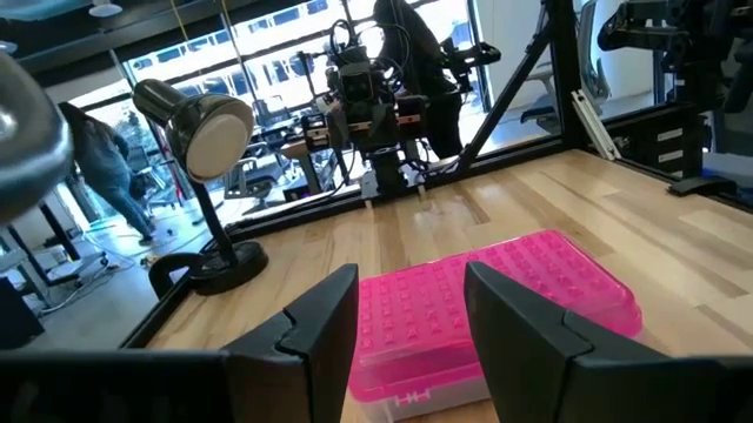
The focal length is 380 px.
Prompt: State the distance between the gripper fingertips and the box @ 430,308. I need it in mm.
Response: Around 199 mm to the box @ 430,308.

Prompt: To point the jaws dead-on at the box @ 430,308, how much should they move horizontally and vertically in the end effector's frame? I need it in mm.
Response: Move 29 mm right and 115 mm down.

